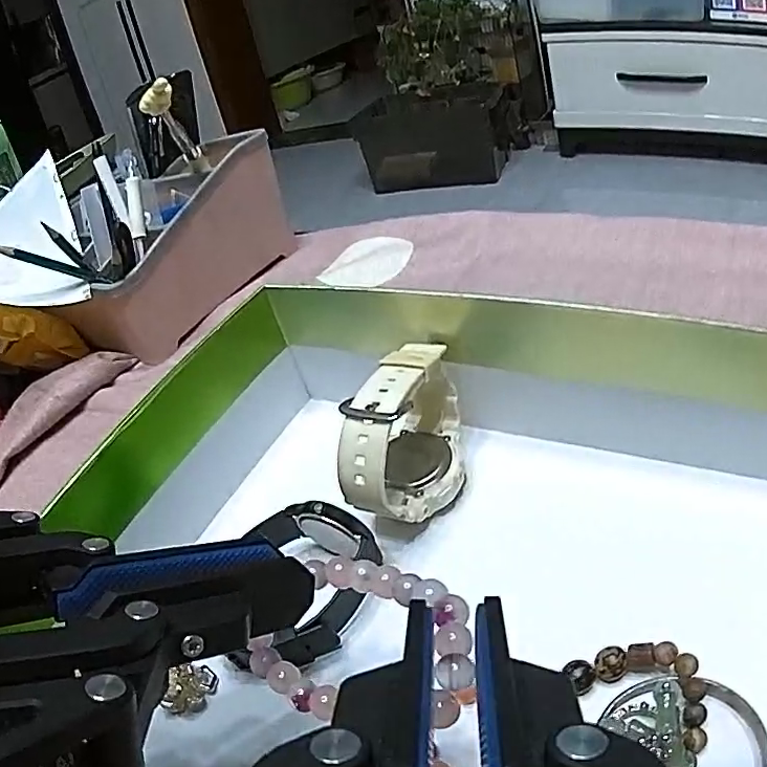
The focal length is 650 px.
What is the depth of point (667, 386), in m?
0.233
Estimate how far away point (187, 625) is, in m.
0.121
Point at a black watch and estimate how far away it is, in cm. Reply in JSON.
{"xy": [330, 527], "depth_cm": 23.7}
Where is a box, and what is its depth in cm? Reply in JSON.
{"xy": [715, 489], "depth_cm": 24.6}
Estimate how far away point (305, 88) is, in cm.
281.0
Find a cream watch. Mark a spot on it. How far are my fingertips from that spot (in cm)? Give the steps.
Where the fingertips would meet: at (463, 632), depth ≈ 12.9 cm
Cream watch: at (389, 419), depth ≈ 22.4 cm
Forward = object depth - fingertip depth = 22.4 - 12.9 = 9.5 cm
Right of the fingertips ≈ -2.5 cm
Down from the fingertips ≈ -4.9 cm
Distance = √(forward² + right² + down²) = √(9.5² + (-2.5)² + (-4.9)²) = 11.0 cm
